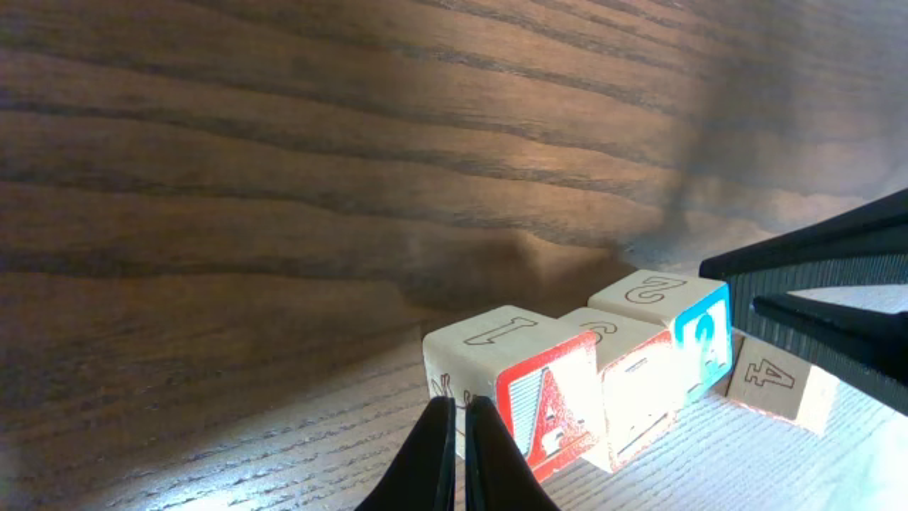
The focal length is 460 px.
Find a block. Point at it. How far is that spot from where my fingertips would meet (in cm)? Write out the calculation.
Where the fingertips would meet: at (453, 419), depth ~ 9.5 cm
Block: at (678, 303), depth ~ 13.1 cm
Ahead = object depth - fingertip depth = 13.1 - 9.5 = 3.6 cm
Right of the fingertips ~ 6.4 cm
Down from the fingertips ~ -2.0 cm
Total distance = sqrt(ahead**2 + right**2 + down**2) = sqrt(3.6**2 + 6.4**2 + (-2.0)**2) = 7.6 cm
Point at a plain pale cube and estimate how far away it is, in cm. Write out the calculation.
Pixel: (634, 354)
Edge pixels: (613, 314), (636, 453)
Size in the image = sqrt((636 - 613)**2 + (453 - 314)**2) = 141 px
Physical size ~ 3.7 cm
Depth = focal length * physical size / size in the image = 460 * 3.7 / 141 = 12.1 cm
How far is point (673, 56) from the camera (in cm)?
16.0
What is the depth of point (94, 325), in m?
0.079
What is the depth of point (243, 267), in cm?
9.1
